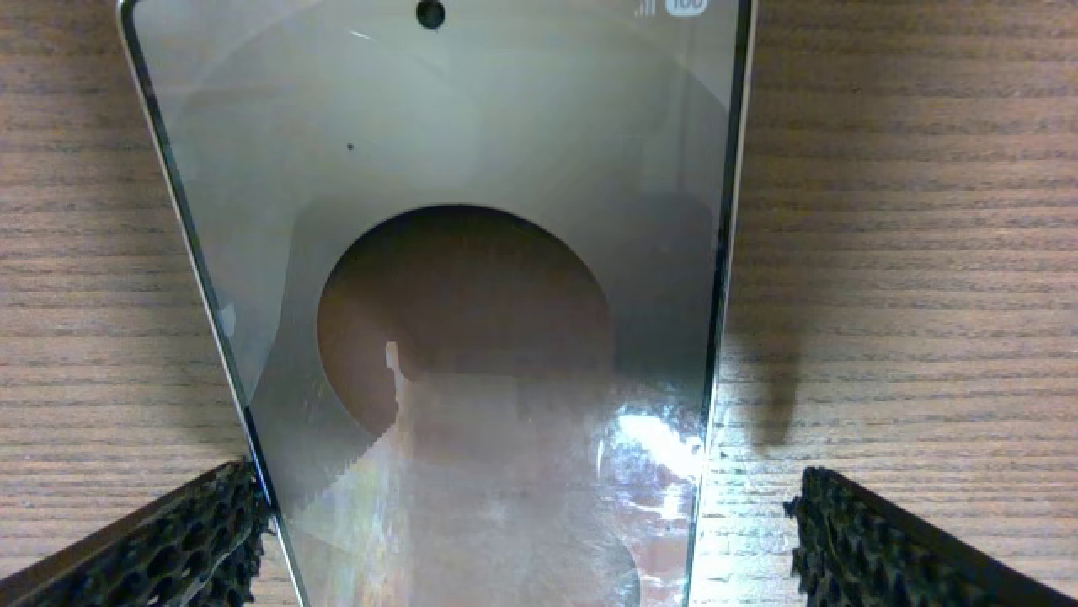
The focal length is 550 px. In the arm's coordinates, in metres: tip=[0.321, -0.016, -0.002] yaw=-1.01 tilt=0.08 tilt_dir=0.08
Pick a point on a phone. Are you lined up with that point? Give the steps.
Phone: at (450, 161)
Where the gripper would land: (536, 466)
Error right in the picture ≈ -0.013 m
Error up in the picture ≈ 0.056 m
Picture right, in the arm's axes = (cos(yaw), sin(yaw)) = (cos(-1.01), sin(-1.01)) = (0.532, -0.847)
Picture up, in the arm's axes = (-sin(yaw), cos(yaw)) = (0.847, 0.532)
Move = error right * picture right + error up * picture up = -0.013 * (0.532, -0.847) + 0.056 * (0.847, 0.532) = (0.041, 0.041) m
New position = tip + move = (0.321, -0.016) + (0.041, 0.041) = (0.362, 0.025) m
Length of the move = sqrt(0.041^2 + 0.041^2) = 0.058 m
Lined up (within 0.02 m)? 0.058 >= 0.02, so no
